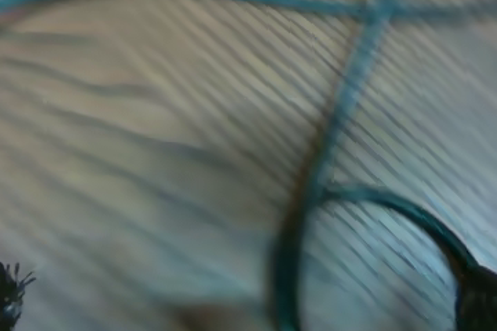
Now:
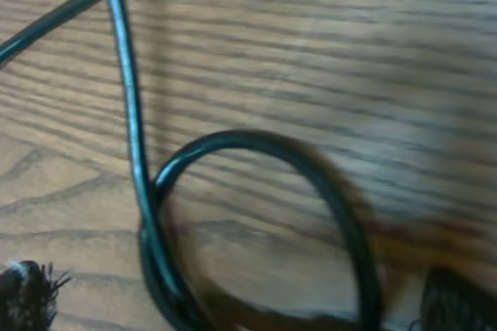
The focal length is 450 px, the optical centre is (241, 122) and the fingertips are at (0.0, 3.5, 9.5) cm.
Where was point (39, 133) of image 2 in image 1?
[157, 75]
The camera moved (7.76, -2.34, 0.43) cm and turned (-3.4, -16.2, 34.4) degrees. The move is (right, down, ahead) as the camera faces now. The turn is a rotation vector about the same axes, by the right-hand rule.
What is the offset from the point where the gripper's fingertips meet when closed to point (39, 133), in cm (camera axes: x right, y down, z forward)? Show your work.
In image 1: (157, 75)
Lens distortion: small
Without the rotation = (157, 75) rotated by (3.4, 16.2, -34.4) degrees = (258, 69)
Disparity in x = 258 - 39 = 219 px
Pixels from centre = 258 - 241 = 17 px
Depth = (focal length × move right - pixels from centre × move ahead) / disparity = (450 × 7.76 - 17 × 0.43) / 219 = (3492 - 7.31) / 219 = 3484.69 / 219 = 15.9 cm
Right of the camera = (x - centre x) × depth / focal length = (39 - 241) × 15.9 / 450 = -7.1 cm
Down from the camera = (y - centre y) × depth / focal length = (133 - 122) × 15.9 / 450 = 0.4 cm
From the fingertips = (right, down, depth) - fingertips = (-7.1, 0.4, 15.9) - (0.0, 3.5, 9.5) = (-7.1, -3.1, 6.4) cm
Between the fingers? no
